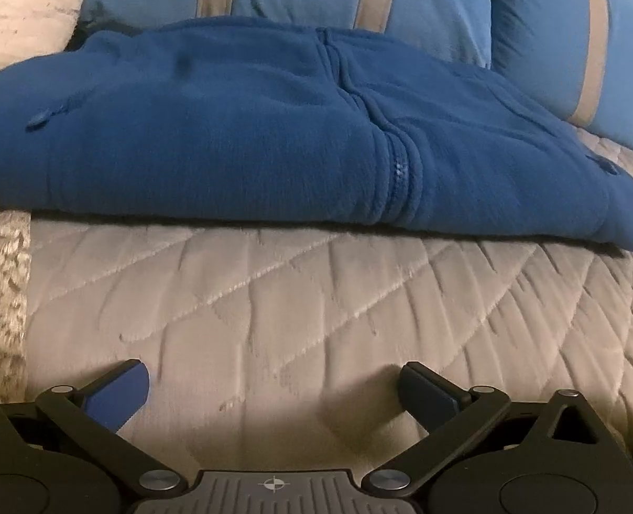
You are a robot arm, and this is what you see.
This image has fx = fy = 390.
Along the camera's viewing axis, pixel (30, 144) is 141 mm out.
With pixel (104, 115) set to zero depth, pixel (511, 227) sits at 43 mm.
Comparing how far pixel (363, 24) and pixel (507, 168) are from the camera, the nearer is pixel (507, 168).
From the viewpoint of this photo, pixel (76, 280) is 148 mm away.
Between pixel (507, 168) and pixel (363, 24), the distance is 327 mm.
Seen from the camera, pixel (389, 212) lies at a depth of 182 mm.
